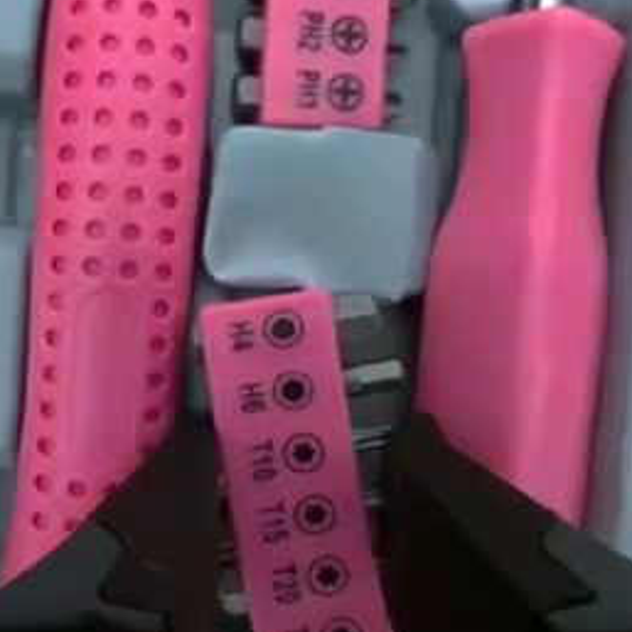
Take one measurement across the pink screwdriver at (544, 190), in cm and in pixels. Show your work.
Actual size ≈ 1.7 cm
Edges: (455, 182), (602, 196)
Size in pixels = √((602 - 455)² + (196 - 182)²) = 148 px
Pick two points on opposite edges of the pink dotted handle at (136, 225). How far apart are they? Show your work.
Actual size ≈ 1.9 cm
Edges: (35, 217), (196, 230)
Size in pixels = √((196 - 35)² + (230 - 217)²) = 162 px
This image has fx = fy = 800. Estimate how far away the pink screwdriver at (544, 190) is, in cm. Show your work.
Depth = focal length · actual size / size in pixels = 800 · 1.7 / 148 = 9.2 cm
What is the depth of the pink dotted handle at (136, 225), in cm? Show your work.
Depth = focal length · actual size / size in pixels = 800 · 1.9 / 162 = 9.4 cm
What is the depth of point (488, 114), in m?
0.096
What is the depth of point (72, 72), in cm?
9.5
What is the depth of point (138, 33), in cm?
9.5
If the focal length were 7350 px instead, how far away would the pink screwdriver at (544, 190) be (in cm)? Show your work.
Depth = focal length · actual size / size in pixels = 7350 · 1.7 / 148 = 84.4 cm
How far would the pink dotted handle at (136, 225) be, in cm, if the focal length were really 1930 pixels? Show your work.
Depth = focal length · actual size / size in pixels = 1930 · 1.9 / 162 = 22.6 cm
